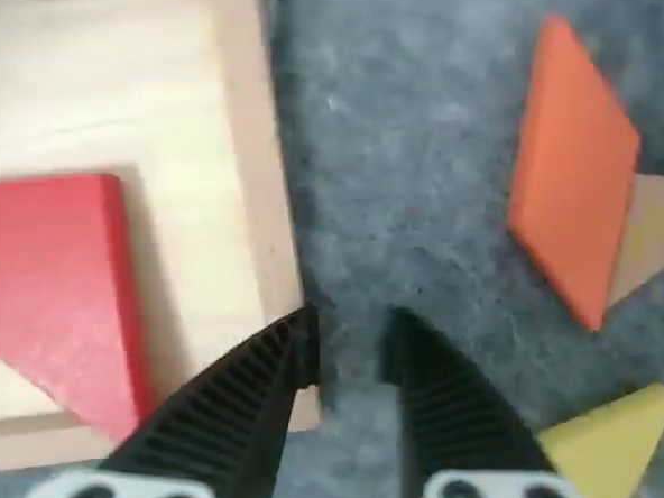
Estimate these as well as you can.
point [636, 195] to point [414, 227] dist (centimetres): 5
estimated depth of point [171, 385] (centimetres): 13
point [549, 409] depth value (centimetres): 14
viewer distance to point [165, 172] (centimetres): 12
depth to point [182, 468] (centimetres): 8
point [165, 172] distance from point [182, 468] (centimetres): 7
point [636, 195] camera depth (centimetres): 12
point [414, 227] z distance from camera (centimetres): 13
